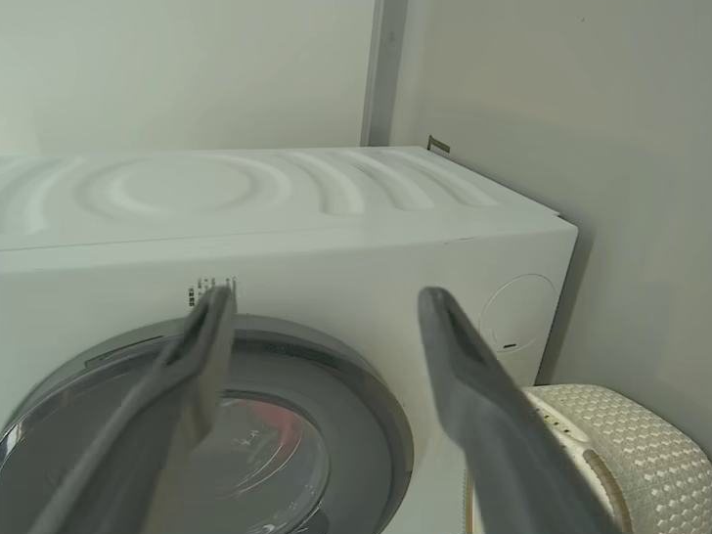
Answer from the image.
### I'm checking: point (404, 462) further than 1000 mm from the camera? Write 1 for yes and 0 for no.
0

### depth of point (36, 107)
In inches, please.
It's 30 in away.

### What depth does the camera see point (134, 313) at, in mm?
It's roughly 390 mm from the lens.

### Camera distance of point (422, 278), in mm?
Approximately 462 mm.

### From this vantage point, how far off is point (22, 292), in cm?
The depth is 35 cm.

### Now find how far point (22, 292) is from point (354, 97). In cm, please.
Estimated: 72 cm.

